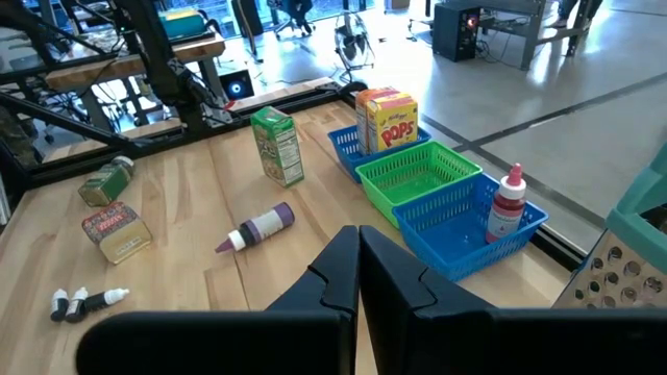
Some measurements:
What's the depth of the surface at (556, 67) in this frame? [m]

2.982 m

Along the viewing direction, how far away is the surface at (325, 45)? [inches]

161.8 in

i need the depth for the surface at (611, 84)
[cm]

260.1 cm

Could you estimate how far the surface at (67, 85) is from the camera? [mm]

1444 mm

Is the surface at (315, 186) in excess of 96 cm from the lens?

no

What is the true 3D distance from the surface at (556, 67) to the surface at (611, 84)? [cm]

50.0 cm

